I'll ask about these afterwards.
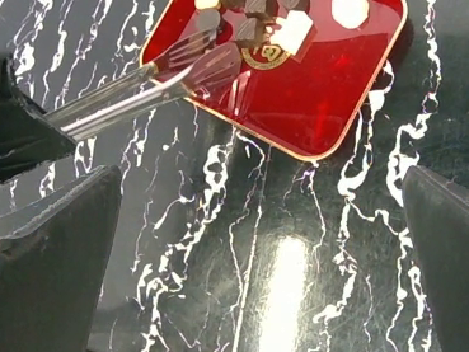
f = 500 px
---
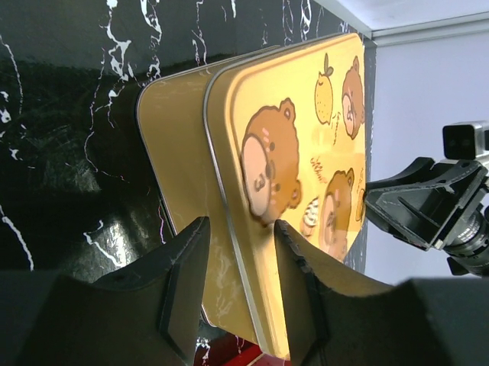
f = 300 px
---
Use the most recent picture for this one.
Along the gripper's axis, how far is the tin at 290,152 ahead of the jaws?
Something like 1.3 in.
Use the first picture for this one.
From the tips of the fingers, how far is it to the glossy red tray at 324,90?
I estimate 11.8 in.
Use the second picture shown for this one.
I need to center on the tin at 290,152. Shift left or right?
Right, as far as I can tell.
